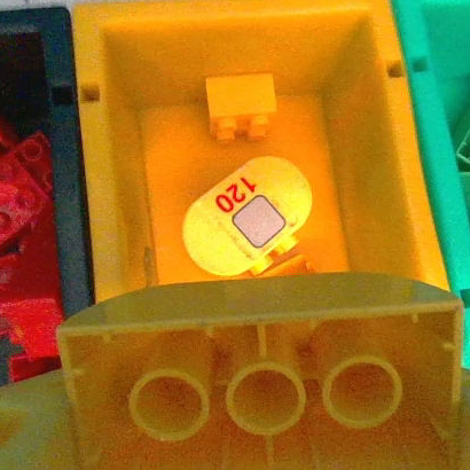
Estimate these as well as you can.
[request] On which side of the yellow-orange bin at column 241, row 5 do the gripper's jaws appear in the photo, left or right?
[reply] Right
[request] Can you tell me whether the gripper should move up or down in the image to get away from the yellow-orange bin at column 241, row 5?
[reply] Down
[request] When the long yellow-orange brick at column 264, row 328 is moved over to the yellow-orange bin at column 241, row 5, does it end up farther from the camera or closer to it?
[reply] Farther
